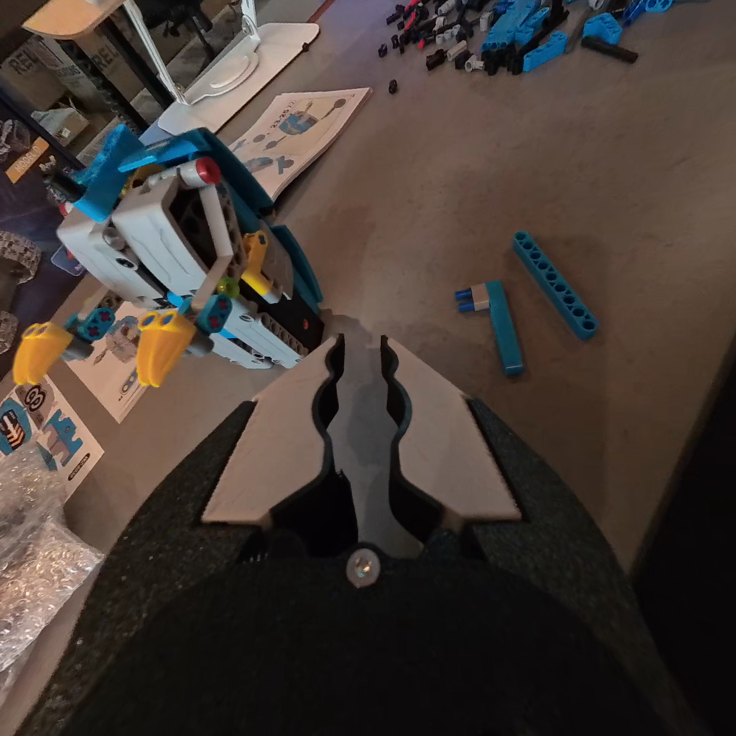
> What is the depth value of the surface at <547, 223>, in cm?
It's roughly 18.0 centimetres from the lens.
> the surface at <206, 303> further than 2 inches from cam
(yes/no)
yes
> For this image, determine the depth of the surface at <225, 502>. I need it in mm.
Approximately 66 millimetres.
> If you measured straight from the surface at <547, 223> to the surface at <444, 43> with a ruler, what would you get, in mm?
Estimated: 248 millimetres.
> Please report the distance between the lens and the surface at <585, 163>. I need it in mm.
Looks like 187 millimetres.
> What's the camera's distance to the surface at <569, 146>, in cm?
I'd estimate 19.7 centimetres.
